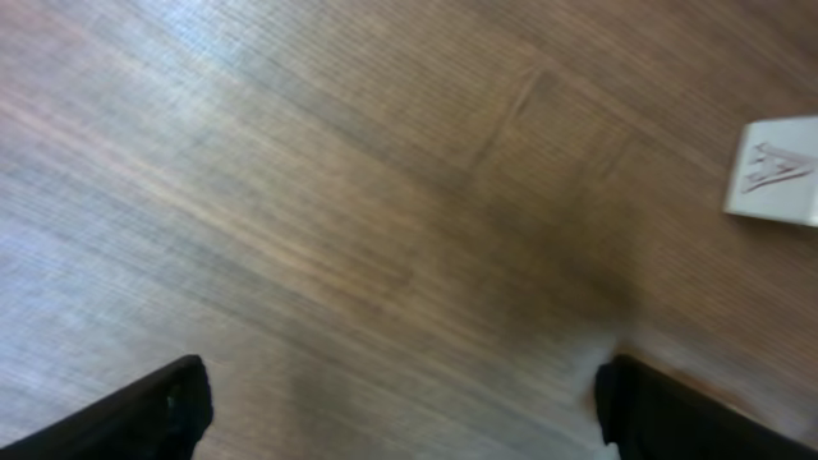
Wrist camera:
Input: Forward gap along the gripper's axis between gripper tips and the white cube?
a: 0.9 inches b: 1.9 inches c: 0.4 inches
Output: b: 1.9 inches
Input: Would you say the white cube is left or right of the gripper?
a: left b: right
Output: b: right
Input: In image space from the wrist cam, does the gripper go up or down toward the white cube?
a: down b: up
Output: b: up
